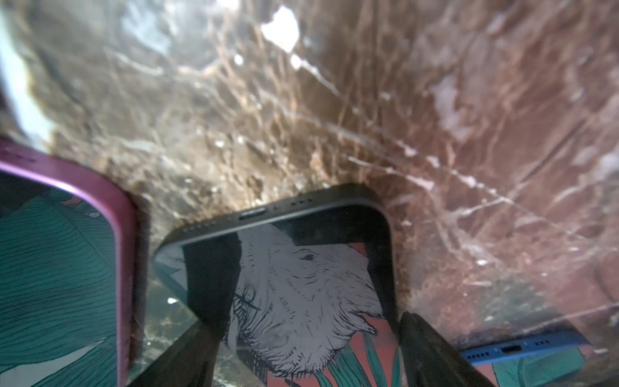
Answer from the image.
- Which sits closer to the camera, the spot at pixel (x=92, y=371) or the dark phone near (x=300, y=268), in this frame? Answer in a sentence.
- It looks like the dark phone near (x=300, y=268) is nearer.
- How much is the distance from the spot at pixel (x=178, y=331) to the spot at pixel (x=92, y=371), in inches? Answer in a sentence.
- It's about 2 inches.
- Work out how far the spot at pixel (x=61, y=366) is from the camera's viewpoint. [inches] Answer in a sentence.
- Its depth is about 4 inches.
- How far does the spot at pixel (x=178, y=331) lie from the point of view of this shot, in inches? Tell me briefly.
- Roughly 4 inches from the viewpoint.
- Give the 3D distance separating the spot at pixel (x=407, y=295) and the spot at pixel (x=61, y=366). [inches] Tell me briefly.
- Best guess: 6 inches.
